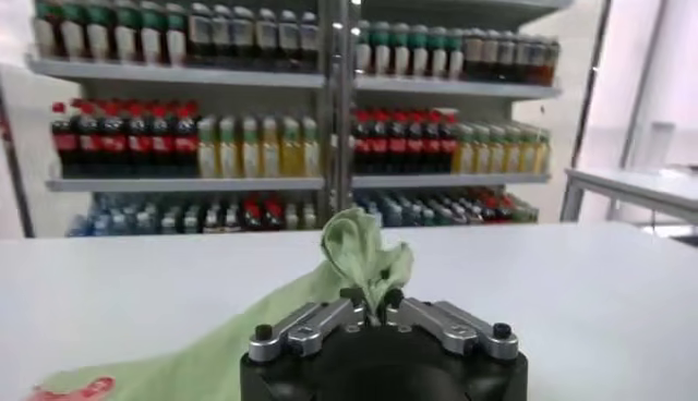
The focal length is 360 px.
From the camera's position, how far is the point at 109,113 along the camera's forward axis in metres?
1.145

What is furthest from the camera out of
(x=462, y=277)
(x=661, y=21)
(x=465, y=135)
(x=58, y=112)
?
(x=661, y=21)

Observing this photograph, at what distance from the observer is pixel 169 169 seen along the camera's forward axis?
1212 millimetres

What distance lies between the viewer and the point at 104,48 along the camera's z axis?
1.090m

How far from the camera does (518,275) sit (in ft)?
1.644

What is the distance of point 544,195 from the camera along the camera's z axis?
82.29 inches

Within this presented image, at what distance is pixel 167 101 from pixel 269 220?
0.603m

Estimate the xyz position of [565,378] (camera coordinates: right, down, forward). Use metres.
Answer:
(0.194, 0.155, 0.320)

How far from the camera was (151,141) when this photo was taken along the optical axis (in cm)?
116.7

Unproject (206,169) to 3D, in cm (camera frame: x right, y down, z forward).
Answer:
(-48.7, -12.6, 122.7)

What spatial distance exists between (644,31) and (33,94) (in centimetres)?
308.6

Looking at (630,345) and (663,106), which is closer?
(630,345)

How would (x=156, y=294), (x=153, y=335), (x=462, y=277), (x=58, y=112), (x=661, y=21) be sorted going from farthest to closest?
(x=661, y=21) → (x=58, y=112) → (x=462, y=277) → (x=156, y=294) → (x=153, y=335)

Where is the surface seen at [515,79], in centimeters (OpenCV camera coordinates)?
(67.0, -51.3, 144.3)

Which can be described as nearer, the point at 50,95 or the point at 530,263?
the point at 530,263

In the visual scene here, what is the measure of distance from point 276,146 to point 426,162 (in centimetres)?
58.7

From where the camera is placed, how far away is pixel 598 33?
1.308 metres

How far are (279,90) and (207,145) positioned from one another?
0.432 metres

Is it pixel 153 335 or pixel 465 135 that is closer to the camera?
pixel 153 335

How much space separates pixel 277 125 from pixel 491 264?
38.46 inches

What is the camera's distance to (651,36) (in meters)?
2.064

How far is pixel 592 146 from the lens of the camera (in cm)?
222.6

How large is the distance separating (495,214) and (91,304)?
143.9cm
